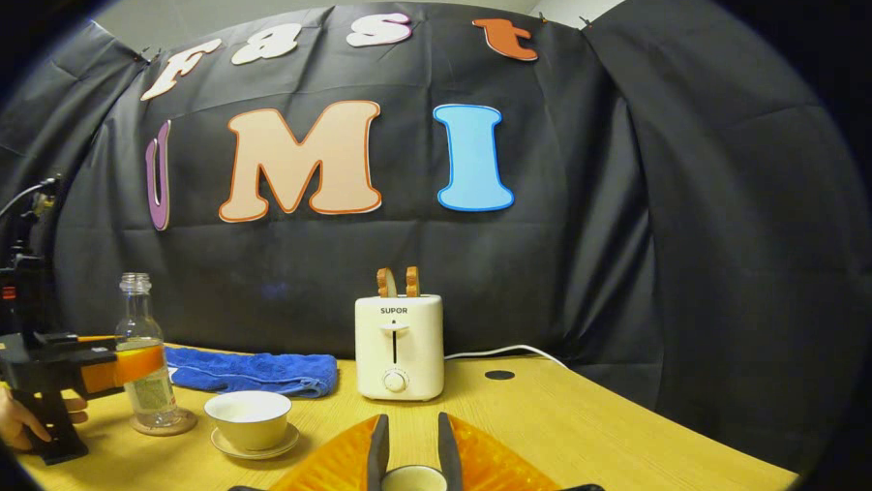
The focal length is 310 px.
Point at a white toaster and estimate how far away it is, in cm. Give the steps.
Location: (401, 361)
Endpoints: (355, 347), (442, 347)
Size in pixels = 442 − 355 = 87 px
True size ≈ 12.8 cm
Distance from the camera = focal length × true size / size in pixels = 310 × 12.8 / 87 = 45.6 cm
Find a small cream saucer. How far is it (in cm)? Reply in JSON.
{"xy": [220, 442], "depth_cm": 23.2}
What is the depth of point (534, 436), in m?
0.30
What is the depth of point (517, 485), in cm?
7.6
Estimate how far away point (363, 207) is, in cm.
63.7
